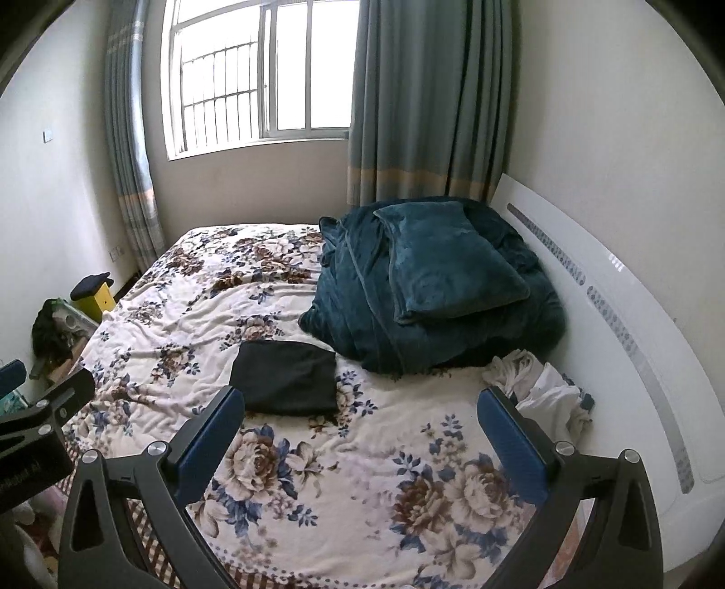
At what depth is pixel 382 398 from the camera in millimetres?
757

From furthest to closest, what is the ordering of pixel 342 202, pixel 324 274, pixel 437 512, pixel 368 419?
1. pixel 342 202
2. pixel 324 274
3. pixel 368 419
4. pixel 437 512

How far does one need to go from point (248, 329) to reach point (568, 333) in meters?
1.136

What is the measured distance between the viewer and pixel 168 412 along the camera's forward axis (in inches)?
25.07

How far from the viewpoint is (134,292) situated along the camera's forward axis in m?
1.096

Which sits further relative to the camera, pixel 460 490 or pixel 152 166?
pixel 152 166

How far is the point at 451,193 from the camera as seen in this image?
5.021ft

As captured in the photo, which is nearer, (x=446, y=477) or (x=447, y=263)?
(x=446, y=477)

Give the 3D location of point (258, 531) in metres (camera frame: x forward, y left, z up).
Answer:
(0.450, 0.238, -0.512)

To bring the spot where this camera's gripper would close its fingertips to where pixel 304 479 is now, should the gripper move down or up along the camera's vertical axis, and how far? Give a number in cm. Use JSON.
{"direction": "down", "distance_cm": 38.4}

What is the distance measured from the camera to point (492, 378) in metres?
0.777

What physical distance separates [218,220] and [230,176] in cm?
38.0

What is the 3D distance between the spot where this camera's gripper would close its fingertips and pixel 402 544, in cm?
59.5

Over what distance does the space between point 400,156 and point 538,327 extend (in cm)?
121.5

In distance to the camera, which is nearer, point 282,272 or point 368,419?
point 368,419

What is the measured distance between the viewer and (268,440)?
0.645m

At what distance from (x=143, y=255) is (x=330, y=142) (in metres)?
1.789

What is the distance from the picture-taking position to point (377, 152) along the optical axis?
4.616ft

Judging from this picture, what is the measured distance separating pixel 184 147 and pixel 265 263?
150.3cm

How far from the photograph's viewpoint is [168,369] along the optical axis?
754mm

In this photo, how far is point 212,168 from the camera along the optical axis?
1.602 metres

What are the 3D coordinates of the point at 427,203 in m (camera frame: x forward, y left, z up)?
(1.193, -0.300, 0.482)

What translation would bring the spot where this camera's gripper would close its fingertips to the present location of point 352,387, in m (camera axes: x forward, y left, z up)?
(0.649, 0.029, -0.194)

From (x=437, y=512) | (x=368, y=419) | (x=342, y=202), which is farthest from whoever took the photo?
(x=342, y=202)

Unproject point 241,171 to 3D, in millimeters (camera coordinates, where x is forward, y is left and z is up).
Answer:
(1624, 833, 937)

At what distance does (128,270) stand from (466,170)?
2.748 m

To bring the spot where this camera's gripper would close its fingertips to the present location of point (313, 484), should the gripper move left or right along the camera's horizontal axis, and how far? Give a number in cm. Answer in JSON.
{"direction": "left", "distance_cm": 11.8}
